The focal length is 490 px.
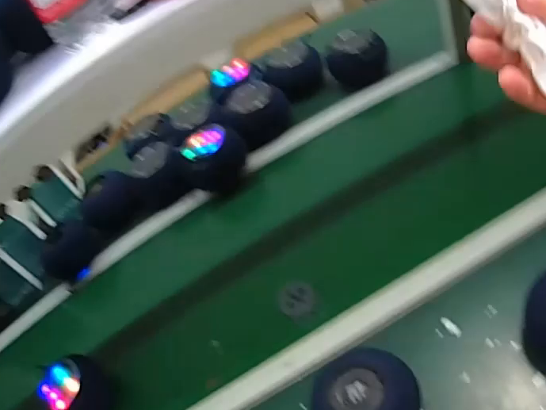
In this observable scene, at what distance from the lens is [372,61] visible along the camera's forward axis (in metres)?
0.965

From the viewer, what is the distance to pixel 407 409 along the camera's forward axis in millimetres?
502

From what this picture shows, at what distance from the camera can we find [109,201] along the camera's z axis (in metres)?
1.008

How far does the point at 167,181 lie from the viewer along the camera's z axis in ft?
3.188

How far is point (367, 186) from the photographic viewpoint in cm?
96.1

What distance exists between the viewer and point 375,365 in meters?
0.528

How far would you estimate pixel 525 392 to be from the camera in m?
0.521

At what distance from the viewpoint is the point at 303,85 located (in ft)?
3.438
